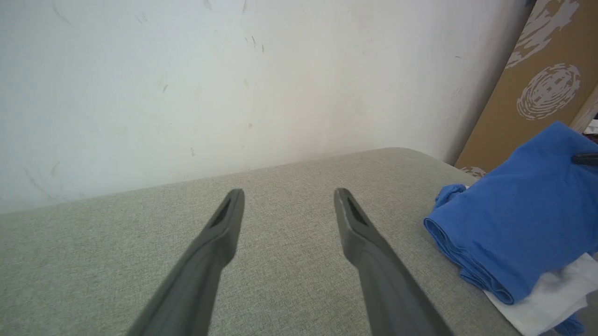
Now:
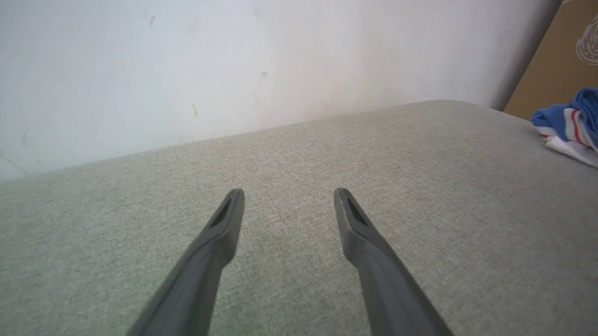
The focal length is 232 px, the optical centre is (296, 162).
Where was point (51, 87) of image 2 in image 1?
[81, 133]
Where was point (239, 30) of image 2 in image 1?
[232, 94]
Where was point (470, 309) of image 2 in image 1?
[348, 305]
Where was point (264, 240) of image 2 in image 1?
[235, 260]
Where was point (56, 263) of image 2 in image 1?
[102, 271]
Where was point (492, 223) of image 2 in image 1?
hidden
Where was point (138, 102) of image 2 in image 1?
[148, 146]
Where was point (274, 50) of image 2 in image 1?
[259, 108]
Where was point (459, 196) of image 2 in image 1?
hidden
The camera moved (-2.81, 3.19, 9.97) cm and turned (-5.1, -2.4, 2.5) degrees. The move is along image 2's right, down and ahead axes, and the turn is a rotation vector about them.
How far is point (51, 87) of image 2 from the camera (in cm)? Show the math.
Same point in image 1: (81, 133)
Lens distortion: too large to triangulate
Depth by eye ~ 28.2 cm
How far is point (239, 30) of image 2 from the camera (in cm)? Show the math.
Same point in image 1: (232, 94)
Lens distortion: small
Without the rotation = (232, 94) rotated by (5.1, 2.4, -2.5) degrees = (237, 75)
Disparity in y = 75 - 30 = 45 px
Pixels from centre = 75 - 162 = -87 px
Depth = (focal length * move down - pixels from centre * move ahead) / disparity = (232 * 3.19 - (-87) * 9.97) / 45 = (740.08 - (-867.39)) / 45 = 1607.47 / 45 = 35.7 cm
